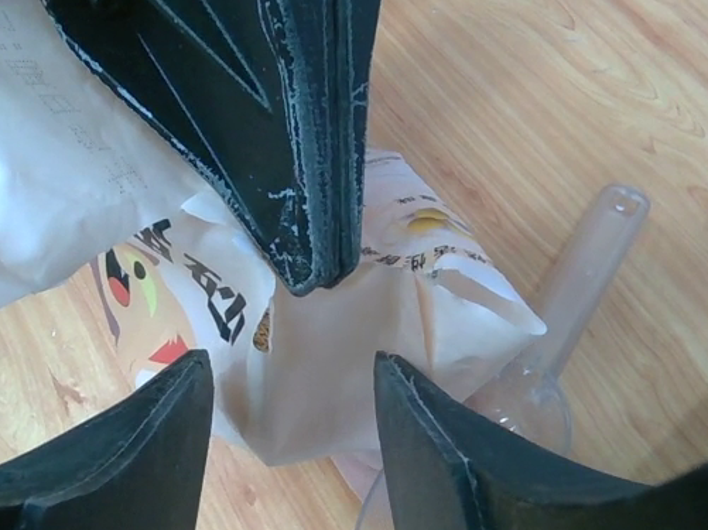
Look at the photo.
Along the horizontal axis, is the end effector right of the translucent scoop at (519, 399)?
(A) No
(B) Yes
=> (A)
Would going 3 centimeters forward take the gripper's fingertips beyond the translucent scoop at (519, 399)?
(A) Yes
(B) No
=> (B)
